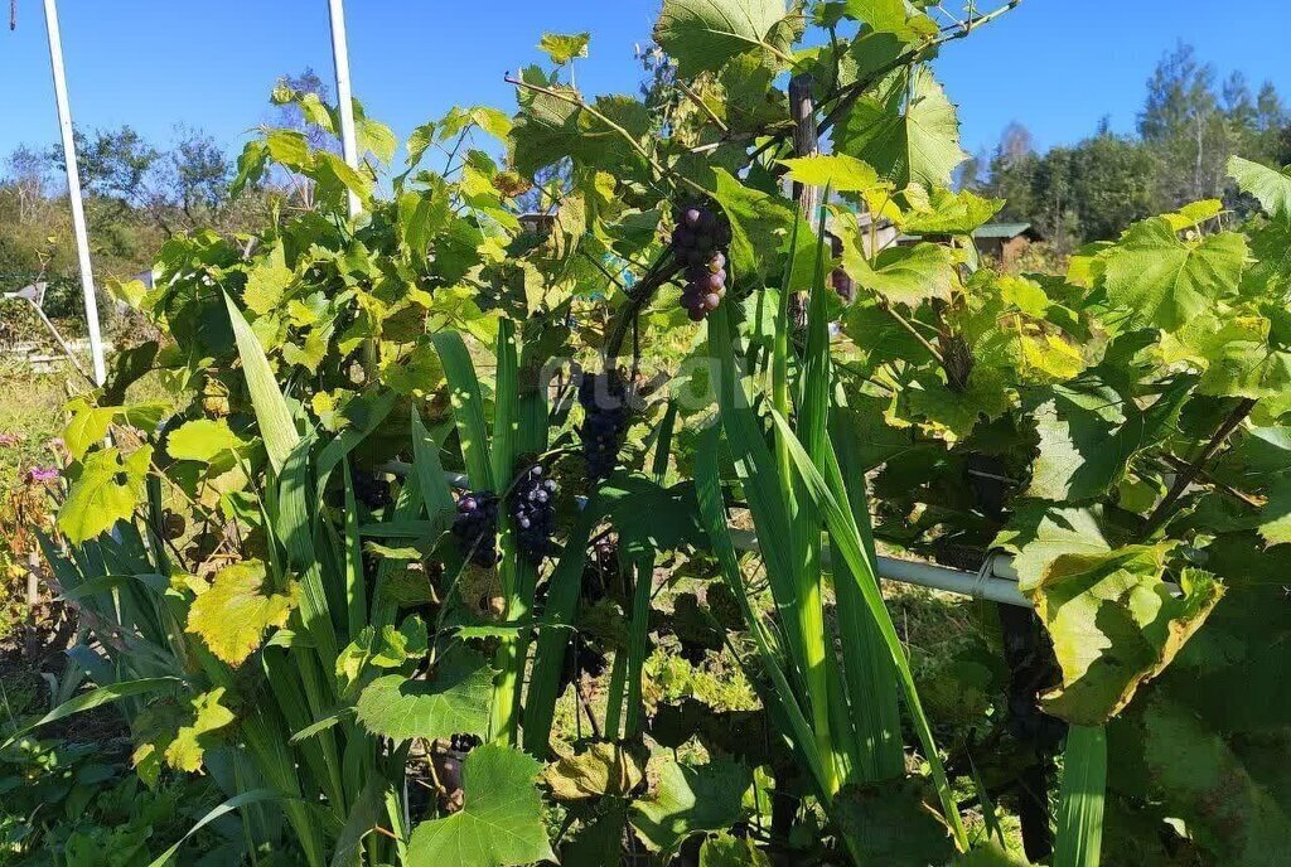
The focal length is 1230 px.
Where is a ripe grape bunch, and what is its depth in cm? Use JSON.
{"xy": [701, 258], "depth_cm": 148.4}
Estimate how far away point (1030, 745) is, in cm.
157.9
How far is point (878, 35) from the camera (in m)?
1.426
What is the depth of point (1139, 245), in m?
1.387
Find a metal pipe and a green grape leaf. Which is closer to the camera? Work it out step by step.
Metal pipe: at (889, 570), depth ~ 157.1 cm
Green grape leaf: at (1115, 625), depth ~ 121.6 cm
Compare the depths: 121.6 < 157.1
Answer: green grape leaf
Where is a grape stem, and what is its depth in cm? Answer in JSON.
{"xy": [610, 124], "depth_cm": 146.5}
